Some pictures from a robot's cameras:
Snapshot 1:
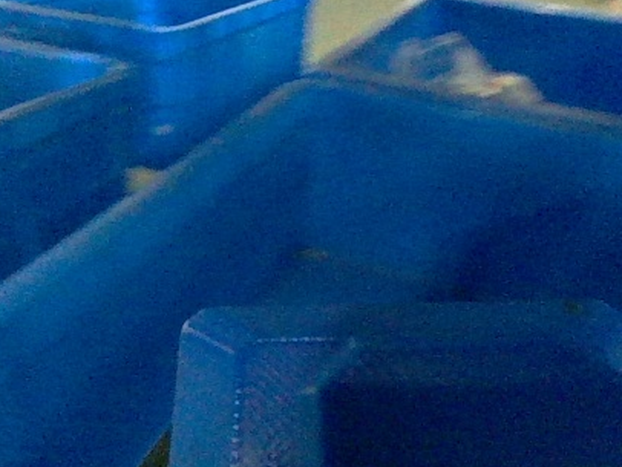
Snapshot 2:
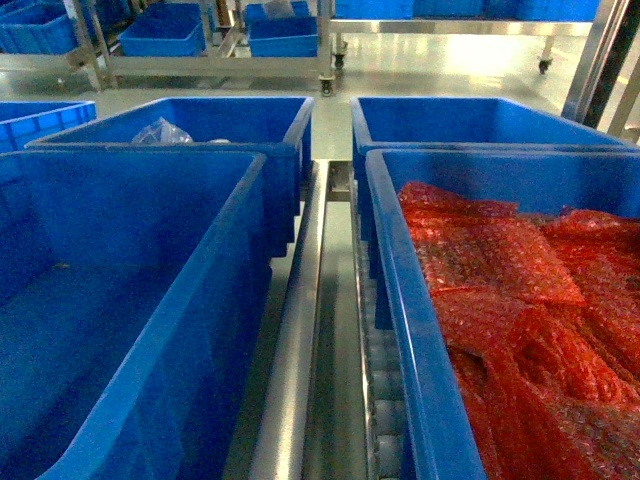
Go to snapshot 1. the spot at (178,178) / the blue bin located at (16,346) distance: 13.1 cm
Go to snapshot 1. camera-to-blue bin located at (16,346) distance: 23.8 cm
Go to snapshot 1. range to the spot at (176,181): 33.5 cm
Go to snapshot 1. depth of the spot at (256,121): 42.1 cm
